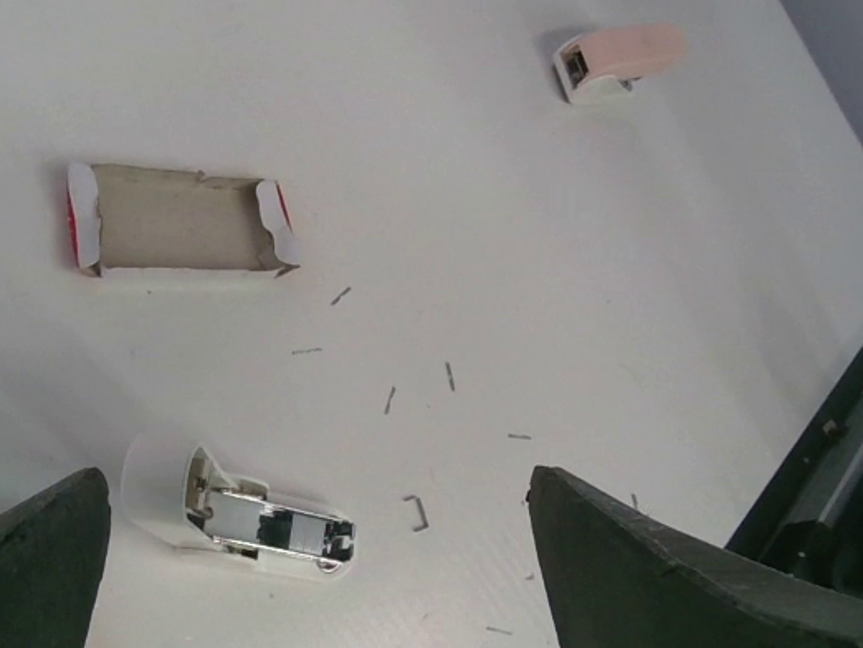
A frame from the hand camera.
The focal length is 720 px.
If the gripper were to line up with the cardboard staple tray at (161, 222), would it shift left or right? I'd say left.
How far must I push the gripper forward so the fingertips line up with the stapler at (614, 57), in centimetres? Close to 29 cm.
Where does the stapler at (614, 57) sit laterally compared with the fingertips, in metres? For the stapler at (614, 57): 0.15 m to the right.
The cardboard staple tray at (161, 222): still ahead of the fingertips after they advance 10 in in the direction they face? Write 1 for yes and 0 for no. 0
